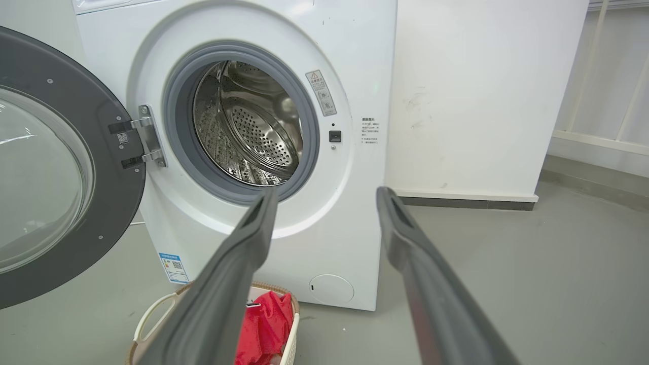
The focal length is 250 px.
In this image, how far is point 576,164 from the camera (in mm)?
1262

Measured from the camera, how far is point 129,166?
0.519m

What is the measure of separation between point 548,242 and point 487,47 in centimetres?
71.8

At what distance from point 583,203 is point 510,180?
412 mm

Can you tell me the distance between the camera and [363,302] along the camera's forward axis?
0.632 m

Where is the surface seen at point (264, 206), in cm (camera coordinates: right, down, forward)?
(-2.3, 1.0, 9.8)

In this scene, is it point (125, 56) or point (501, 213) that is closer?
point (125, 56)

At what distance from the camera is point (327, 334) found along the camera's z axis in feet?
2.039

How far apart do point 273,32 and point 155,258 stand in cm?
89.3

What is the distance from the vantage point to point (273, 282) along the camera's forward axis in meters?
0.657

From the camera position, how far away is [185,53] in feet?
1.542

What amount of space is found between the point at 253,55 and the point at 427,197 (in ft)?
3.099

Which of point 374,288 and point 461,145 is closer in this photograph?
point 374,288

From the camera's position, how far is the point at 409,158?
3.481 feet

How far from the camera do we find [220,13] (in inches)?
16.69

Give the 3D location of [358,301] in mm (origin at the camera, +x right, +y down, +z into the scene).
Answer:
(91, 307, 634)

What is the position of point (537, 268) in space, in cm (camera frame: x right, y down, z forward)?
(67.7, 27.8, 76.4)

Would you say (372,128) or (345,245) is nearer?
(372,128)

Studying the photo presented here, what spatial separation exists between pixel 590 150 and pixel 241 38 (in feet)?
5.495

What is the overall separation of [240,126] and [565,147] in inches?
62.58

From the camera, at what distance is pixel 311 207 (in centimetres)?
55.2

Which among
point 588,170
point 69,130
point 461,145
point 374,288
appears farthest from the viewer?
point 588,170

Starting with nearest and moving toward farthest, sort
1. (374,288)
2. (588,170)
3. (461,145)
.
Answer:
(374,288)
(461,145)
(588,170)
